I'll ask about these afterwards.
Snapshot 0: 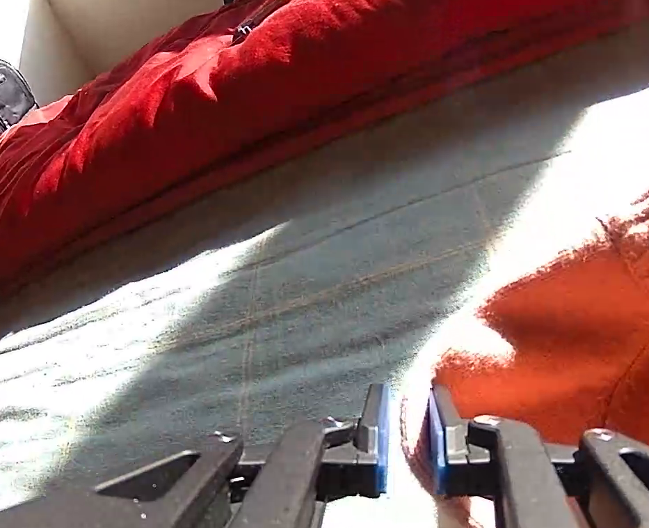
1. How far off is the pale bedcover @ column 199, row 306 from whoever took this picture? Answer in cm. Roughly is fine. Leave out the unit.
38
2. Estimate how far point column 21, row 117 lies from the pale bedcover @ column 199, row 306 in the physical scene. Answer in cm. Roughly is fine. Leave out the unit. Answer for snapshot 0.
145
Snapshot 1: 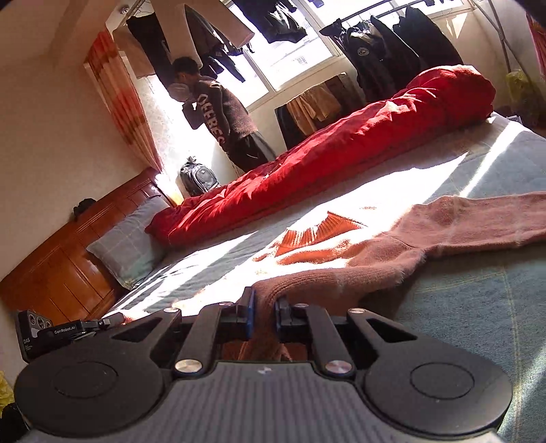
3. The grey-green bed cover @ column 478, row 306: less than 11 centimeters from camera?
no
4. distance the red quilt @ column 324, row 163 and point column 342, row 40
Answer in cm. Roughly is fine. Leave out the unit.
113
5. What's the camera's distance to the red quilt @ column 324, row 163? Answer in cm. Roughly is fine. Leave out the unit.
80
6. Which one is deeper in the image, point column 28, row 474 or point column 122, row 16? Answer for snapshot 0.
point column 122, row 16
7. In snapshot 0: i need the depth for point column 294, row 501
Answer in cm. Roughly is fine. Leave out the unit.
7
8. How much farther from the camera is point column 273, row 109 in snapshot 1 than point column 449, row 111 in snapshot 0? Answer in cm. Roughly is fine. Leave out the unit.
200
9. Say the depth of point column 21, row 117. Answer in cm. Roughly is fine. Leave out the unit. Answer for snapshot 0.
141
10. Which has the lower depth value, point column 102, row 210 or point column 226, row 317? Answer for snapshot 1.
point column 226, row 317
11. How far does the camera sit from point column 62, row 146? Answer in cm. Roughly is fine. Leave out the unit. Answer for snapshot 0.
62
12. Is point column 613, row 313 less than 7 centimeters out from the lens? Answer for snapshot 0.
no
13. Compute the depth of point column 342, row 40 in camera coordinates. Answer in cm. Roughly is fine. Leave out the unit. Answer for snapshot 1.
122
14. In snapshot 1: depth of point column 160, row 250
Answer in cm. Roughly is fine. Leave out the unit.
148
